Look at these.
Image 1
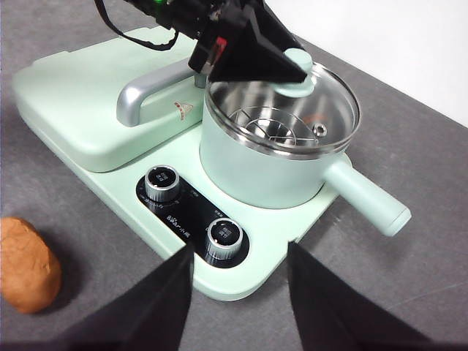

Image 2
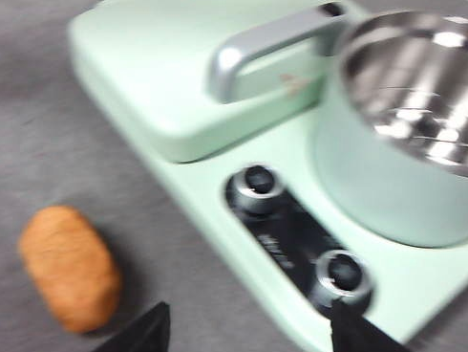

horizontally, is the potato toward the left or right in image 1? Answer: left
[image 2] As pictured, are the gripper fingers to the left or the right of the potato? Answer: right
